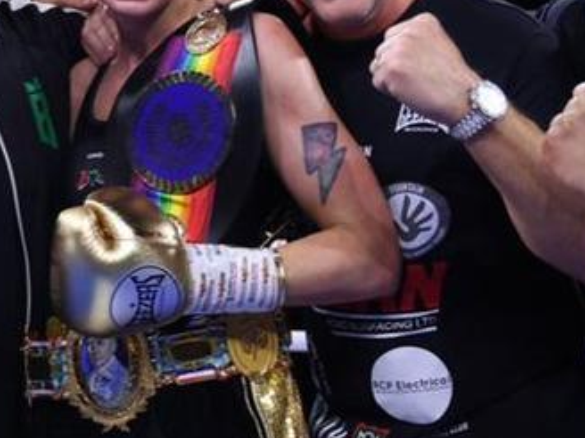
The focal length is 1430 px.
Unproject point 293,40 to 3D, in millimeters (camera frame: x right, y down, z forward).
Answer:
(1, -272, 2184)

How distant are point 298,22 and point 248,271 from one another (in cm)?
47

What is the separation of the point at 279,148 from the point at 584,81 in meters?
0.47

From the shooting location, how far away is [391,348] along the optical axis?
2.13 metres

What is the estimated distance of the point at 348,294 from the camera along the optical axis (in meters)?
2.02

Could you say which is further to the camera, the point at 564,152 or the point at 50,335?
the point at 50,335

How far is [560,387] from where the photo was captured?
7.14 ft

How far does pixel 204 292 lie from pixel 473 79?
457 millimetres

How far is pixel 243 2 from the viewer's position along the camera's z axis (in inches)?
88.4

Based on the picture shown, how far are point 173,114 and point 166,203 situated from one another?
0.45 feet

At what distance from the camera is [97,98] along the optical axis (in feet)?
7.61

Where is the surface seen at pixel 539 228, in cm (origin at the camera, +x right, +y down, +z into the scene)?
(33, 1, 194)

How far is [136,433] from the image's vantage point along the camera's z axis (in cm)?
207

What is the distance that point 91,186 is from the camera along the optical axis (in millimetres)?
2220

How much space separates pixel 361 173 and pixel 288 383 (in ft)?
1.07

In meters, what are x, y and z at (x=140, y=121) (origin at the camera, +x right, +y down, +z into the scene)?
(-0.23, -0.15, 2.19)

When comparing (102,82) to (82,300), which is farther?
(102,82)

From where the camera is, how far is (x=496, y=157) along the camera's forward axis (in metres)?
1.90

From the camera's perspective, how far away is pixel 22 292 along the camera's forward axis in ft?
7.26

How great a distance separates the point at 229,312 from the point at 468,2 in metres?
0.64
